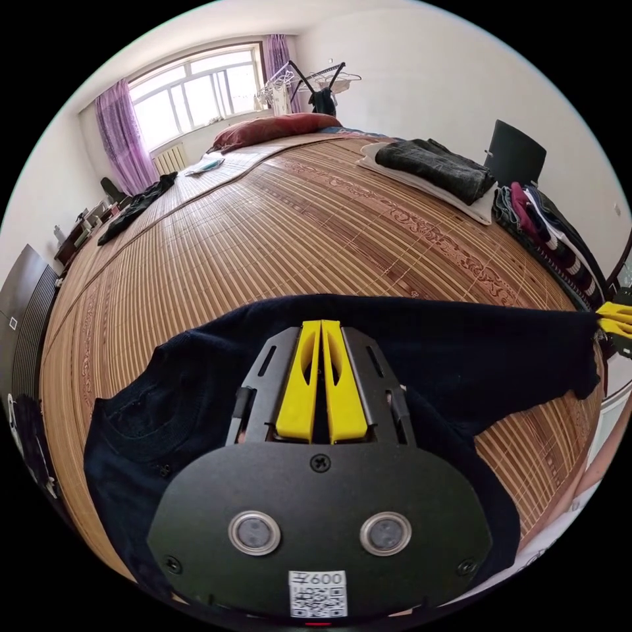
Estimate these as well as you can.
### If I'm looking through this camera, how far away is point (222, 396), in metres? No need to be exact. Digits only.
0.18

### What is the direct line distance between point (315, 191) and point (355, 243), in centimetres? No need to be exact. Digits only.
18

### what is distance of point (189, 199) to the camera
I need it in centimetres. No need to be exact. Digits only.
43

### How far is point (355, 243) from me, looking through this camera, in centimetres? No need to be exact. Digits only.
28

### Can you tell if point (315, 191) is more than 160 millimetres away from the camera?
yes

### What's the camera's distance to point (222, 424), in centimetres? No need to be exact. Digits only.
16

